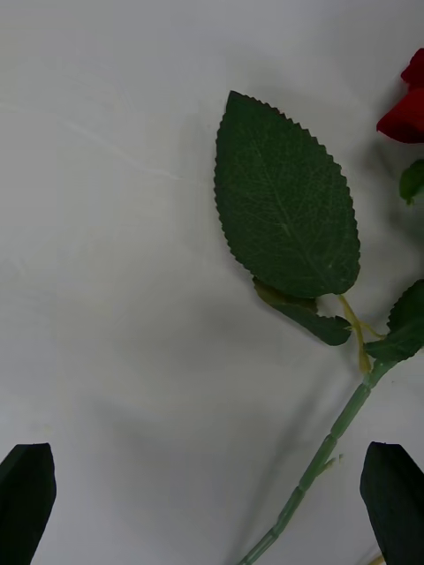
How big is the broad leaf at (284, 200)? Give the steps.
True span ≈ 6.2 cm
Edges: (271, 108), (298, 295)
Span in pixels = √((298 - 271)² + (295 - 108)²) = 189 px
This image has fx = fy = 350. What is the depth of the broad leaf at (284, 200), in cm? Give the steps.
Distance from the camera = focal length · true span / span in pixels = 350 · 6.2 / 189 = 11.5 cm
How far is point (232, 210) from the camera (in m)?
0.11
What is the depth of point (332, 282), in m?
0.11
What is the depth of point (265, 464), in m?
0.18
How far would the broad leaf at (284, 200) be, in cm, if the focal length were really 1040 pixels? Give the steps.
Distance from the camera = focal length · true span / span in pixels = 1040 · 6.2 / 189 = 34.1 cm
